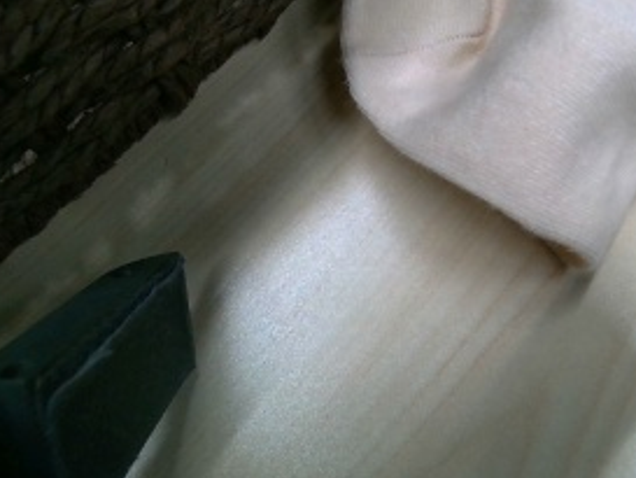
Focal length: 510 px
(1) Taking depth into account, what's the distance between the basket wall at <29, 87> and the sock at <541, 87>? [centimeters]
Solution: 8.4 centimeters
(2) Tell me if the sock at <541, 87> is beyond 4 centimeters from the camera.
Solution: Yes
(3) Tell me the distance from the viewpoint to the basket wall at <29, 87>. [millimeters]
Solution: 89 millimeters
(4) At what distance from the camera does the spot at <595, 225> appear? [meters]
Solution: 0.087 meters
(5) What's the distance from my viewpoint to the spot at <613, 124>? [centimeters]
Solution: 8.4 centimeters
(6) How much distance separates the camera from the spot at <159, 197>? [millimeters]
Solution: 112 millimeters
